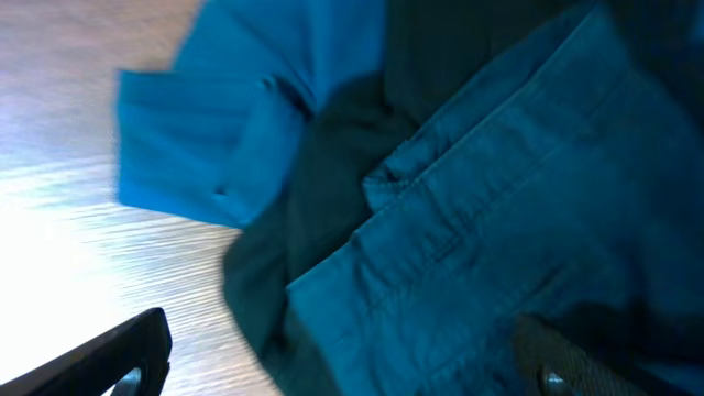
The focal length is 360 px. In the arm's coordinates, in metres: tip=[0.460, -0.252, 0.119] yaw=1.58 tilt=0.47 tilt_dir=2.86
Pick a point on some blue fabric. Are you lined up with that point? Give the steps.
Blue fabric: at (536, 198)
Where the gripper would land: (323, 267)
Error right in the picture ≈ 0.117 m
Error up in the picture ≈ 0.037 m
Picture right, in the arm's axes = (cos(yaw), sin(yaw)) = (cos(1.58), sin(1.58)) = (-0.009, 1.000)
Picture up, in the arm's axes = (-sin(yaw), cos(yaw)) = (-1.000, -0.009)
Move = error right × picture right + error up × picture up = 0.117 × (-0.009, 1.000) + 0.037 × (-1.000, -0.009) = (-0.038, 0.117) m
Target = tip + move = (0.460, -0.252) + (-0.038, 0.117) = (0.422, -0.135) m
Distance to move = √((-0.038)² + 0.117²) = 0.123 m
Lined up (within 0.02 m)? 0.123 ≥ 0.02, so no
